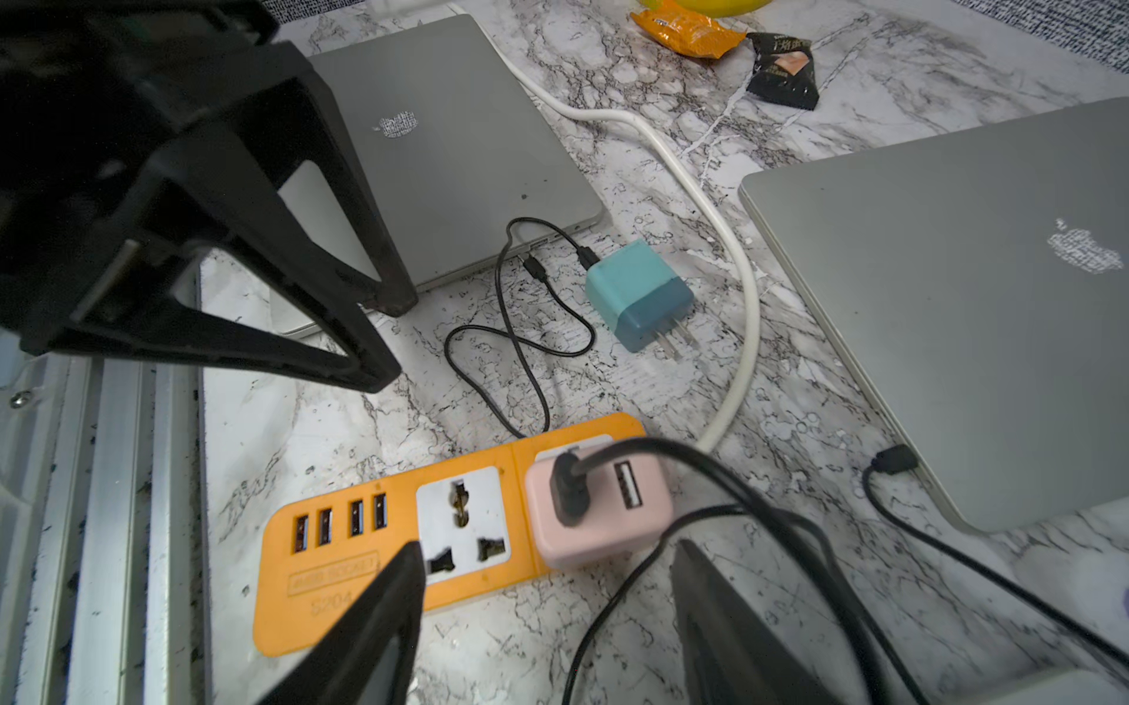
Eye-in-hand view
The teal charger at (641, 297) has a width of 4.5 centimetres.
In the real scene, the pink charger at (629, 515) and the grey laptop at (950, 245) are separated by 26.5 centimetres, point to point.
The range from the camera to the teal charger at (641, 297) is 21.0 centimetres.
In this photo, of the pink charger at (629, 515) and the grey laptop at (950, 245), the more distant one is the grey laptop.
